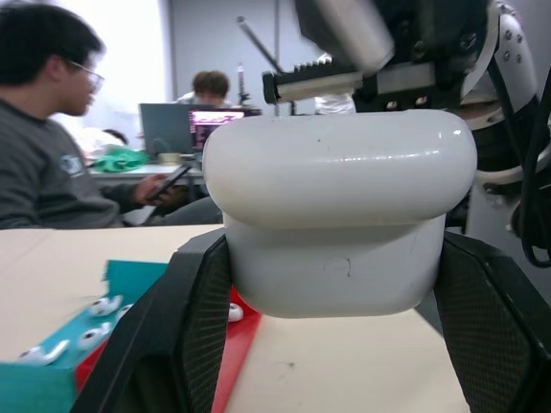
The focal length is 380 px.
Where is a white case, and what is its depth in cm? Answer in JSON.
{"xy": [341, 216], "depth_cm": 7.6}
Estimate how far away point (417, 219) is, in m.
0.079
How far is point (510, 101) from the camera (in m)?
0.249
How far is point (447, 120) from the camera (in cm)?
7.9
